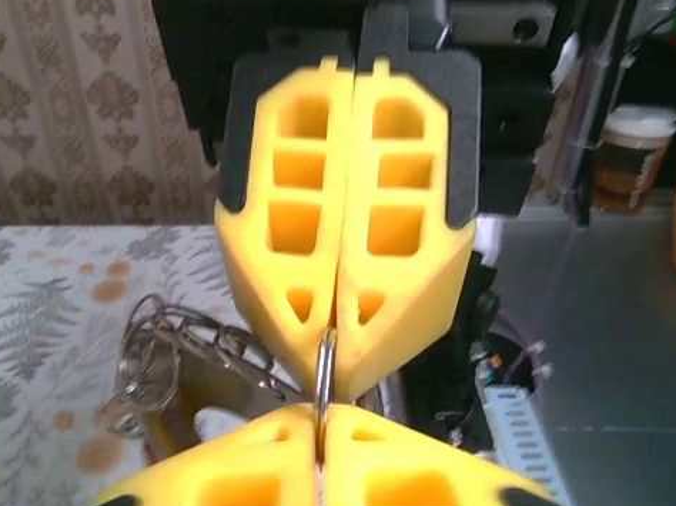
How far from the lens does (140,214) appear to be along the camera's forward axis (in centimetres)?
80.9

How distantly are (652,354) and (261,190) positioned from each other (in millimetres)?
600

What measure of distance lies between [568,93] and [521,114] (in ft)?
2.202

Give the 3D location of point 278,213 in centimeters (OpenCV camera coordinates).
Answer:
(-1.2, -0.8, 10.9)

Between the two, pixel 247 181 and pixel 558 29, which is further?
pixel 558 29

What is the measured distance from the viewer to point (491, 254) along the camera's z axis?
459 mm

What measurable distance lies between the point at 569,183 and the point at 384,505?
0.785m

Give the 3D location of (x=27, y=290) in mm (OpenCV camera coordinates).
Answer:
(-364, 44, 633)

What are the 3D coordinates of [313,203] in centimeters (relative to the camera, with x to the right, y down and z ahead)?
(-0.5, -1.0, 10.7)

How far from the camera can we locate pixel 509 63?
0.144 m

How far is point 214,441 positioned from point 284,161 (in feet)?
0.186

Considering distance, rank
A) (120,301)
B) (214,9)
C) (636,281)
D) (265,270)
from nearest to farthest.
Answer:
1. (265,270)
2. (214,9)
3. (120,301)
4. (636,281)

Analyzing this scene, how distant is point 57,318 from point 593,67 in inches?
27.61

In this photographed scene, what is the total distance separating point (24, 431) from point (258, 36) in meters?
0.487

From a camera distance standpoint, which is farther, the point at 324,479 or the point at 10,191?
the point at 10,191

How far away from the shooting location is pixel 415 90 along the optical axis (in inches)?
4.47

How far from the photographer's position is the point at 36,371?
0.538 metres

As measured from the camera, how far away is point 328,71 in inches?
4.54

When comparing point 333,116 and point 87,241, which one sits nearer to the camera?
point 333,116

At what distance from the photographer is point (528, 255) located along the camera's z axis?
2.366 feet

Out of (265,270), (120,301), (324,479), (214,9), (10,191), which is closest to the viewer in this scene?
(324,479)

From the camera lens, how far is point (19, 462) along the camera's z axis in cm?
46.1

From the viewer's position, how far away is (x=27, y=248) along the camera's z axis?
27.36 inches
